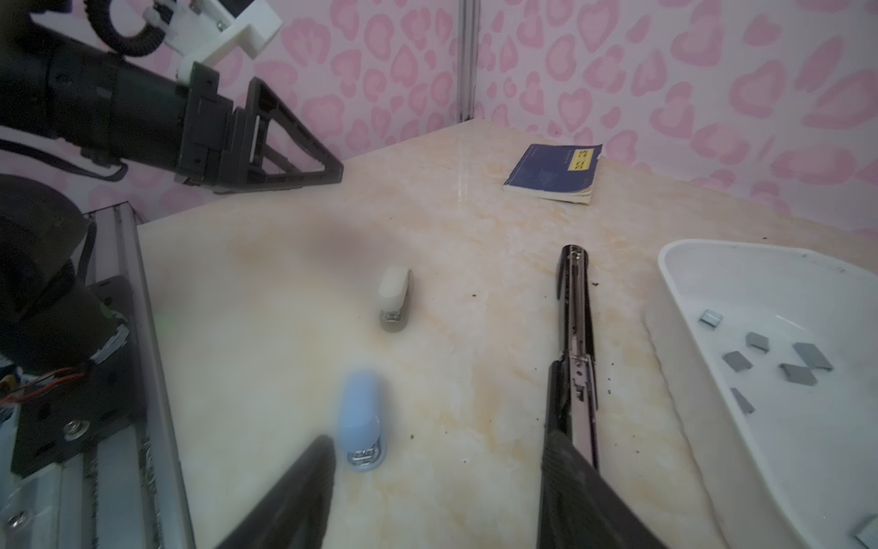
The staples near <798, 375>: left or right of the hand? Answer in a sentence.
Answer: For alignment with the staples near <798, 375>, the direction of travel is right.
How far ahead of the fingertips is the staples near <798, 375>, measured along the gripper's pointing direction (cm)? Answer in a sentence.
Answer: Along the tool axis, the staples near <798, 375> sits beyond the tool tip by 12.0 centimeters.
